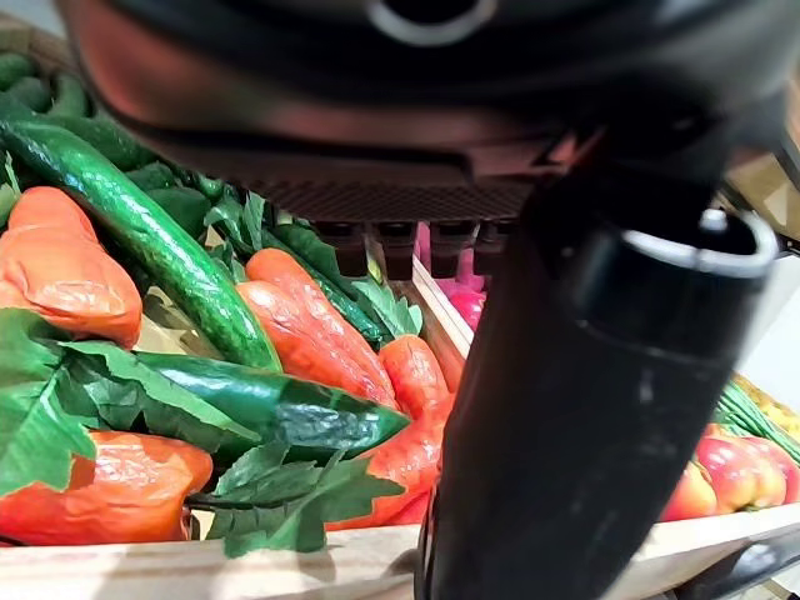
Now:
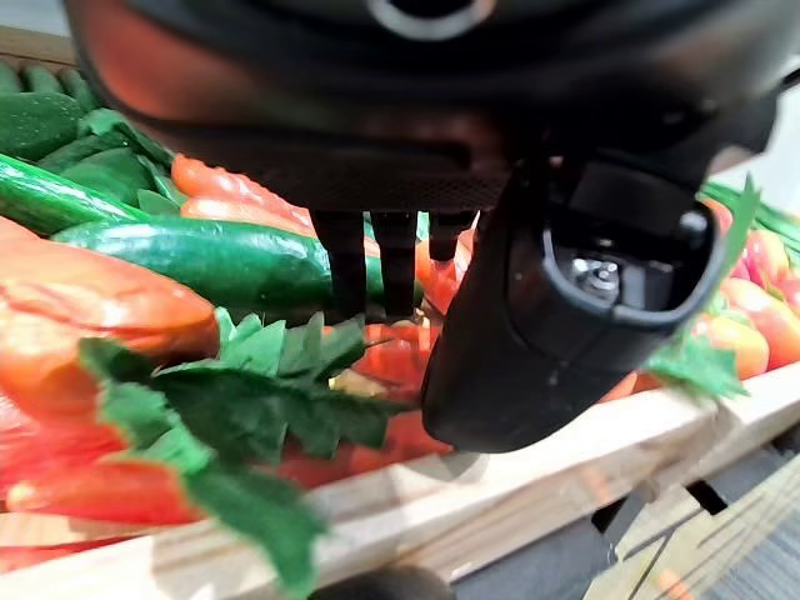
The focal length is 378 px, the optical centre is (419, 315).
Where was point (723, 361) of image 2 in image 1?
hidden
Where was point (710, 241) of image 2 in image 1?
on the gripper
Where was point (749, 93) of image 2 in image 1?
on the gripper
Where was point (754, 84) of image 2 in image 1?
on the gripper
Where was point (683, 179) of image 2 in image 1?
on the gripper
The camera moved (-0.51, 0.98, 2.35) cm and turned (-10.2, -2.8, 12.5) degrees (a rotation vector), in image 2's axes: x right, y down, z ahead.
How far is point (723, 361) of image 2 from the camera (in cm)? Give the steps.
Same point in image 1: hidden, so can't triangulate
Depth by eye ~ 17.1 cm
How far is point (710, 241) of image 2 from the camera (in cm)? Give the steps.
Same point in image 1: it moves with the camera, so can't triangulate
Depth by eye ~ 5.4 cm
